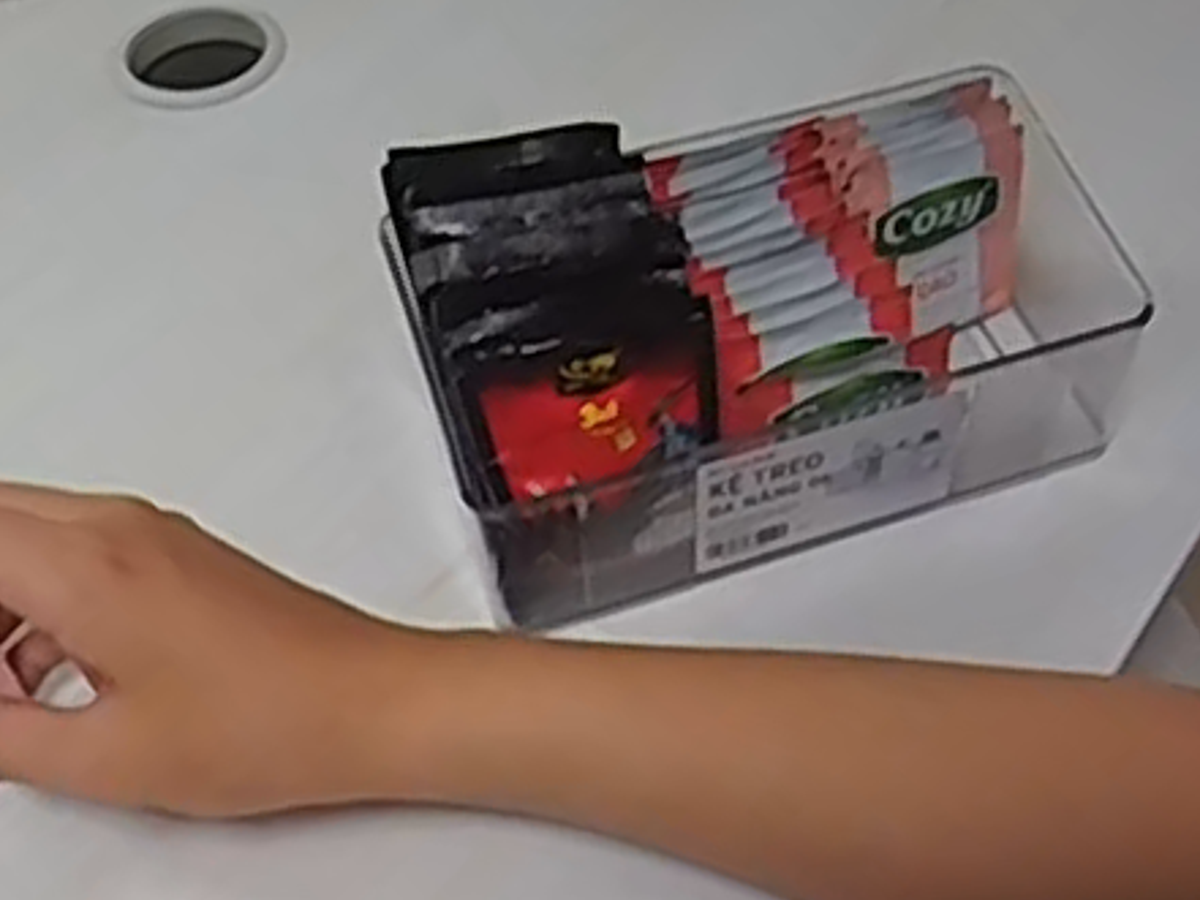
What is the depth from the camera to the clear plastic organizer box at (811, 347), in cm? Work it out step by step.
Edges: (433, 410), (1093, 202)
True span across the line of sight ≈ 21.7 cm
Apparent span = √((1093 - 433)² + (410 - 202)²) = 692 px
Focal length ≈ 1560 px
Depth = focal length × true span / apparent span = 1560 × 21.7 / 692 = 48.9 cm
